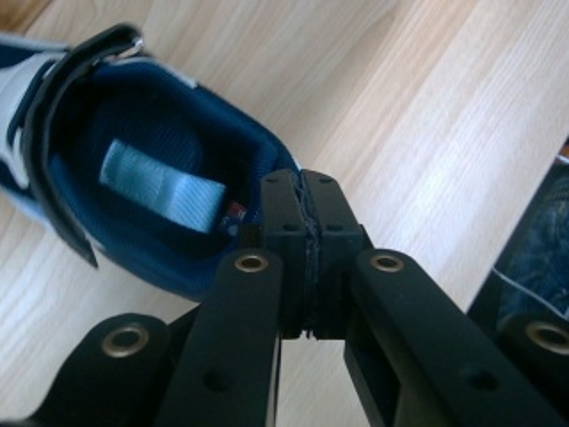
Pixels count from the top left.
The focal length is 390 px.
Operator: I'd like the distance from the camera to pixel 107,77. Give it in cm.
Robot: It's roughly 15.4 centimeters from the lens.
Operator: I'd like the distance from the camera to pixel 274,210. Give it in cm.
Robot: The camera is 9.7 centimeters from pixel 274,210.
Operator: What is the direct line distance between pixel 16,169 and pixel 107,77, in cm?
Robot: roughly 5.9 centimeters
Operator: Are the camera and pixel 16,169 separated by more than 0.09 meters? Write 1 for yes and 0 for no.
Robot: 1
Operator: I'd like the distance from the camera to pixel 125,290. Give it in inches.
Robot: Roughly 8.1 inches from the viewpoint.
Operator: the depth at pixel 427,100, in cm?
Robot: I'd estimate 22.4 centimeters.
